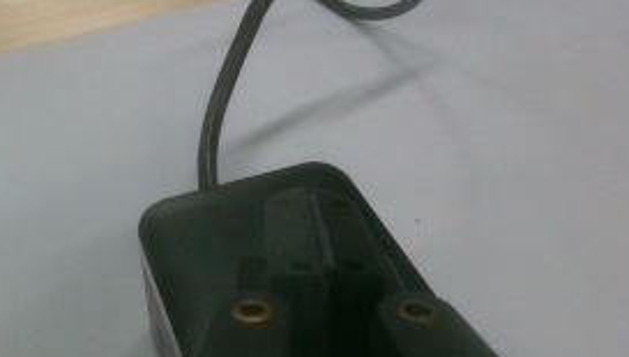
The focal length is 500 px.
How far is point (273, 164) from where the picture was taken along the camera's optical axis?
8.58 inches

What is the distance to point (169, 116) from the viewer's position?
22.6cm

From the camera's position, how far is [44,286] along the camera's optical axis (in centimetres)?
16.1

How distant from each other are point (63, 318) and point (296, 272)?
11.4 centimetres

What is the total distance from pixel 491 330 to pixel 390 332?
0.429 ft

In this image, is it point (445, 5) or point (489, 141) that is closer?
point (489, 141)

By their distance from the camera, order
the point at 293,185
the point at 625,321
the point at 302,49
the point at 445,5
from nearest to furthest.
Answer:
1. the point at 293,185
2. the point at 625,321
3. the point at 302,49
4. the point at 445,5

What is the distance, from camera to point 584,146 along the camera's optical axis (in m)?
0.27

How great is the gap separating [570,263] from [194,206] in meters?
0.16

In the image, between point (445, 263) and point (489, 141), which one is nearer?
point (445, 263)

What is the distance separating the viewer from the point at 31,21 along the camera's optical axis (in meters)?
0.29

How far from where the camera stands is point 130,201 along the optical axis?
0.19m

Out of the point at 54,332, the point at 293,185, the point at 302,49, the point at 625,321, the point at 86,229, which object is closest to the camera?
the point at 293,185

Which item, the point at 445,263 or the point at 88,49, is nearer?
the point at 445,263

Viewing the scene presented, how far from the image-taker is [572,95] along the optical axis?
0.971 feet

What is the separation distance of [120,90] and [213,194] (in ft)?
0.43

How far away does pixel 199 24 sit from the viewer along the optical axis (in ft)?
0.91

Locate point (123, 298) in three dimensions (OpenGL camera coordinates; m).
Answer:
(-0.066, -0.041, -0.164)

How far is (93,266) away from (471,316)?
0.14m

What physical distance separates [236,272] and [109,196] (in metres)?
0.12

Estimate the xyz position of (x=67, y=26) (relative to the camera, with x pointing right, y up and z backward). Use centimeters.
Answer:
(-14.9, 9.2, -29.1)

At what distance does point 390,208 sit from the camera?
214mm

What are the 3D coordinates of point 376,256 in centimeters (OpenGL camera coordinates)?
(1.0, -1.3, -8.6)
